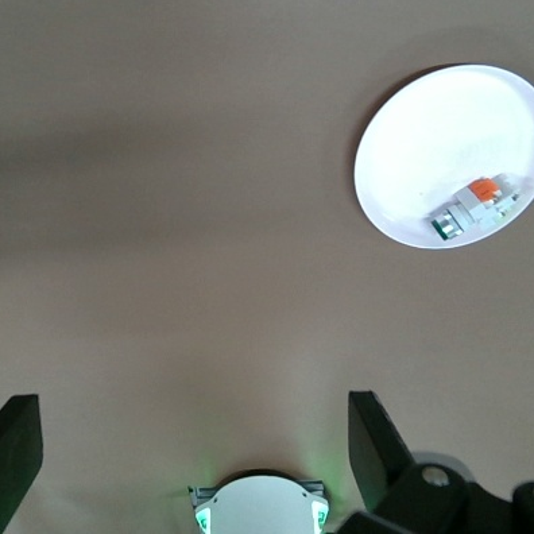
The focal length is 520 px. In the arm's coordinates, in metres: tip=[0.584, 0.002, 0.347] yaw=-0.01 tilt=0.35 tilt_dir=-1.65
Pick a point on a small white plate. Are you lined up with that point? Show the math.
Small white plate: pixel (464, 123)
Where the gripper would land: (222, 103)
Error right in the picture ~ 0.224 m
Error up in the picture ~ -0.019 m
Picture right, in the arm's axes = (cos(yaw), sin(yaw)) = (cos(-0.01), sin(-0.01)) = (1.000, -0.010)
Picture up, in the arm's axes = (-sin(yaw), cos(yaw)) = (0.010, 1.000)
Move = error right * picture right + error up * picture up = 0.224 * (1.000, -0.010) + (-0.019) * (0.010, 1.000) = (0.224, -0.021) m
Target = tip + move = (0.584, 0.002) + (0.224, -0.021) = (0.808, -0.019) m
Length of the move = sqrt(0.224**2 + (-0.021)**2) = 0.225 m
Lined up (within 0.02 m)? 0.225 >= 0.02, so no
